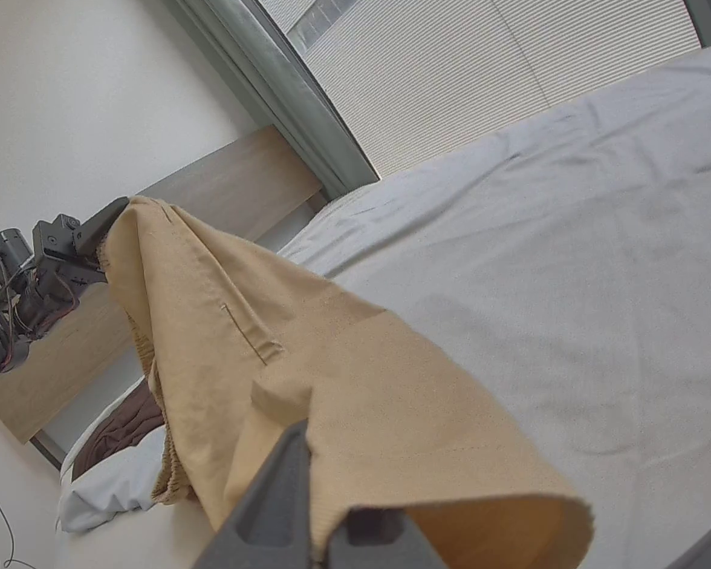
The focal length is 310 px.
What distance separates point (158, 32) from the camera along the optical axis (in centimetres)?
100.7

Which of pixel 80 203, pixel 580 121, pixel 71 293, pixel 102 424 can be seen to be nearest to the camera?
pixel 71 293

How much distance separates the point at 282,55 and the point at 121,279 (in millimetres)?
1292

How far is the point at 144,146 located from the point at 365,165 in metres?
0.919

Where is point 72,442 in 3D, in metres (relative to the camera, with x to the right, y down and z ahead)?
(-0.833, 0.504, 0.662)

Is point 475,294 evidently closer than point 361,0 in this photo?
Yes

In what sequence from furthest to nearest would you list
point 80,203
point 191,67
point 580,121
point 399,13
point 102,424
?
point 191,67 > point 399,13 > point 80,203 > point 580,121 > point 102,424

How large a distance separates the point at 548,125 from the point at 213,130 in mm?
1262

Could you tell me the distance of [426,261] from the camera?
468 mm

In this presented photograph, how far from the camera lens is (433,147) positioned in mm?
1224

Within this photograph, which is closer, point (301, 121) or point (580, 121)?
point (580, 121)

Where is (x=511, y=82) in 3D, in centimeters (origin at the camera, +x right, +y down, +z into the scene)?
(56.8, -68.5, 91.7)

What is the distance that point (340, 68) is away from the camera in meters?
1.172

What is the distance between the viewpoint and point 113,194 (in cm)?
88.4

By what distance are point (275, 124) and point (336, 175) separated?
1.210 ft

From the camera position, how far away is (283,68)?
3.575ft

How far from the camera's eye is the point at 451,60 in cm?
96.1

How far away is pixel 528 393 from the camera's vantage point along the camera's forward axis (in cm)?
21.4

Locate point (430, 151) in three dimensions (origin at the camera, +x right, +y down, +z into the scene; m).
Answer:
(0.324, -0.550, 1.242)

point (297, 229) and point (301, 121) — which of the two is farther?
point (297, 229)

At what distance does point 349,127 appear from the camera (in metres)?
1.348

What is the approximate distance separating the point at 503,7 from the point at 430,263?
999 mm

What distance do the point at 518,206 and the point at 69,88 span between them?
4.920ft
